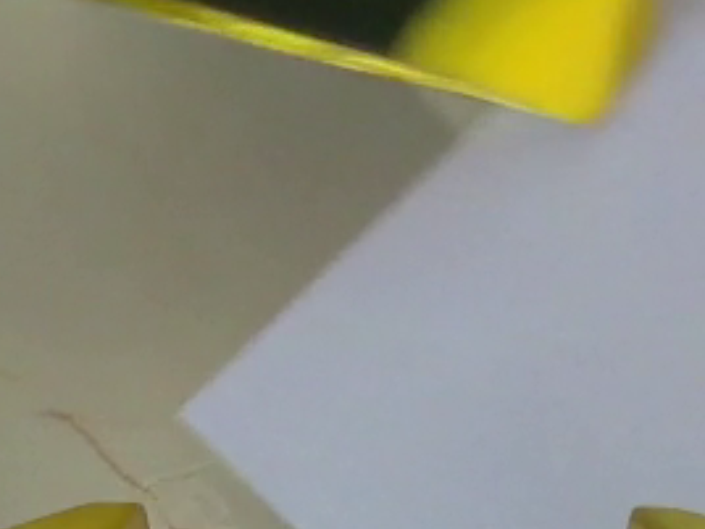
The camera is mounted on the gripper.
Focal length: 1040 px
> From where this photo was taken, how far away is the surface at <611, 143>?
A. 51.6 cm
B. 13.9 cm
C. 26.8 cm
B
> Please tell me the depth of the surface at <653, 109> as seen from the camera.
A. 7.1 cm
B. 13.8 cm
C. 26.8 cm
B
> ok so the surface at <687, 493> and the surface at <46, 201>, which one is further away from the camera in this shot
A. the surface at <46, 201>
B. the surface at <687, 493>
A
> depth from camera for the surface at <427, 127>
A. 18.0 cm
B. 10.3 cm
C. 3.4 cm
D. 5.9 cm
A
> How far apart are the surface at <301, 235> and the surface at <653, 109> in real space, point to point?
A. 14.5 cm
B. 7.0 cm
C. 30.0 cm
B
